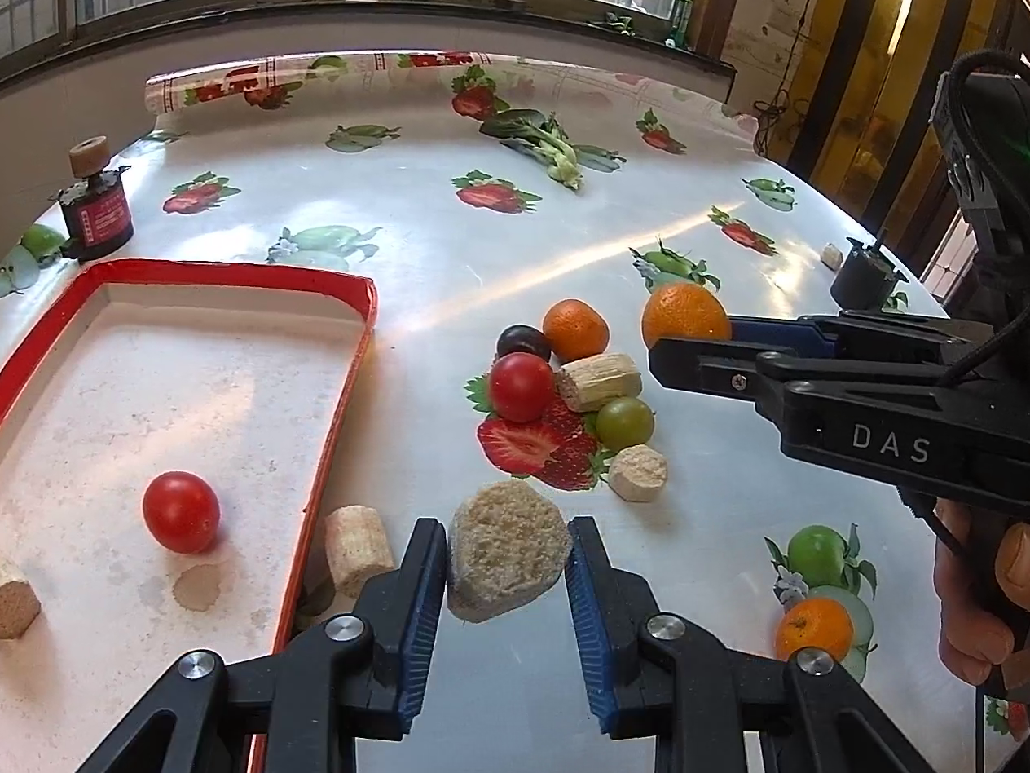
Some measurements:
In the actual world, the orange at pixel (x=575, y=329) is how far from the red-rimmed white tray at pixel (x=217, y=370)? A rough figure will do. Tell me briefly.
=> Roughly 190 millimeters in a straight line.
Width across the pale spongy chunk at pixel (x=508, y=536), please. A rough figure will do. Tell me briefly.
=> Just about 25 millimeters.
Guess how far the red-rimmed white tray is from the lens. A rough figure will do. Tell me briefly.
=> Roughly 232 millimeters from the viewpoint.
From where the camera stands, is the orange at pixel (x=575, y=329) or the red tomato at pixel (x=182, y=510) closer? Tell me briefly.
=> the red tomato
